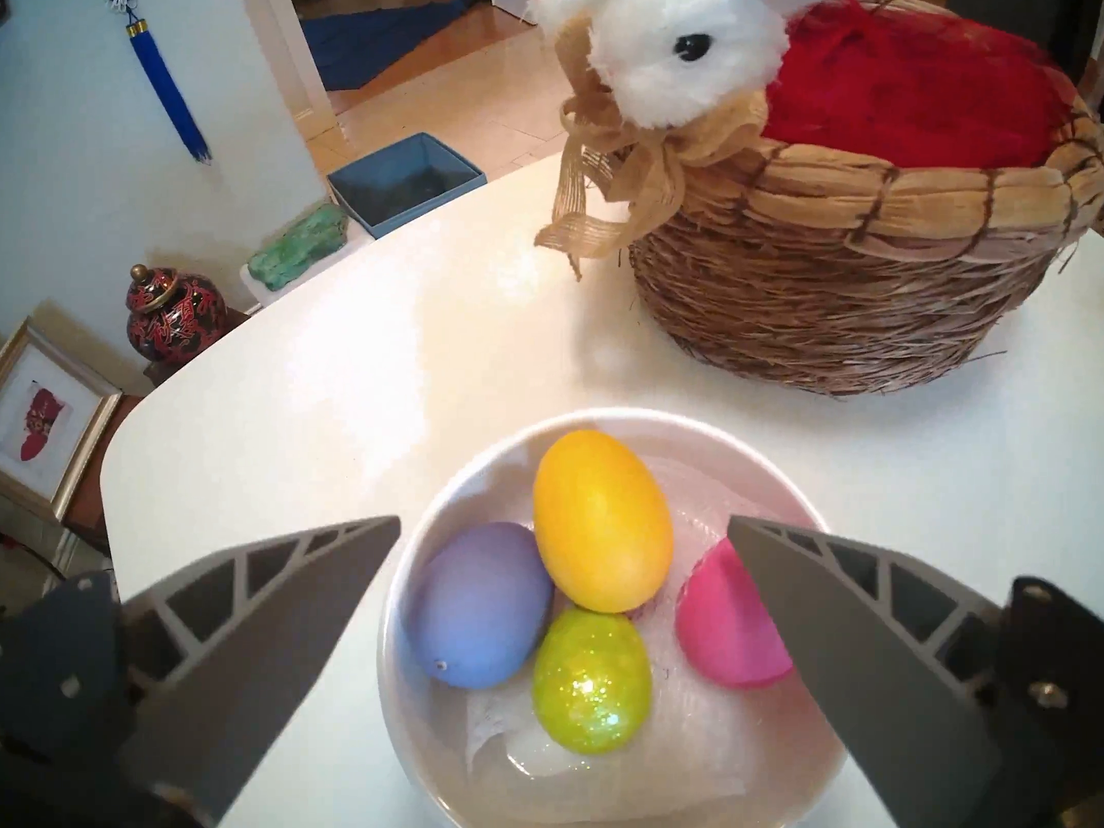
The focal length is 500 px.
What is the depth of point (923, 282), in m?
0.15
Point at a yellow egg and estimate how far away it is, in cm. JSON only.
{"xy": [603, 521], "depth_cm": 13.7}
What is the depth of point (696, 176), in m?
0.15
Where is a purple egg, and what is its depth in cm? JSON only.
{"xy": [477, 606], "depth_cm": 13.3}
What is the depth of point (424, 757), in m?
0.12
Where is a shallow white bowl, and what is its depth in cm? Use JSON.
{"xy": [445, 802], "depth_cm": 11.0}
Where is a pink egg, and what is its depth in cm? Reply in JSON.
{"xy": [724, 630], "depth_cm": 13.2}
